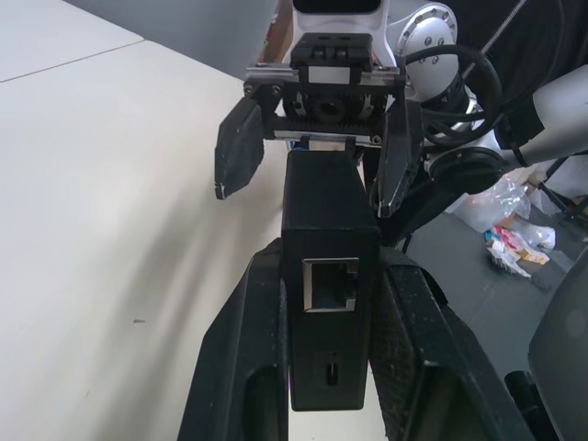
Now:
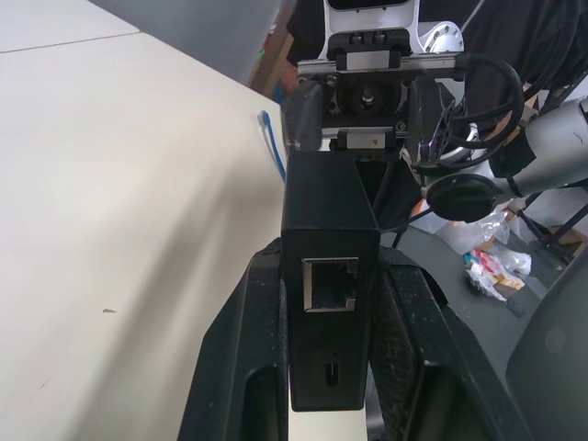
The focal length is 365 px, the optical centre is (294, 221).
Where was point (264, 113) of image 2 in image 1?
hidden
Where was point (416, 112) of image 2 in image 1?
moved
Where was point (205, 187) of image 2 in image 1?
hidden
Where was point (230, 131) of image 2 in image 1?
hidden
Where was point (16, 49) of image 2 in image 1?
[28, 72]
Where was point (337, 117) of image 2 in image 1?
moved
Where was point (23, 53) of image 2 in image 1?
[34, 76]
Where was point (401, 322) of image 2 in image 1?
on the gripper
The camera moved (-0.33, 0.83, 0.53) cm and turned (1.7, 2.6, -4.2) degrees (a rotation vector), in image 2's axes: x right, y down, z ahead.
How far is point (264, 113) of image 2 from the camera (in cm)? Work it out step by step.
Match in image 1: hidden, so can't triangulate
Depth ≈ 53.6 cm
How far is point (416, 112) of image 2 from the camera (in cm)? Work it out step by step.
Match in image 1: it moved, so can't triangulate
Depth ≈ 13.7 cm
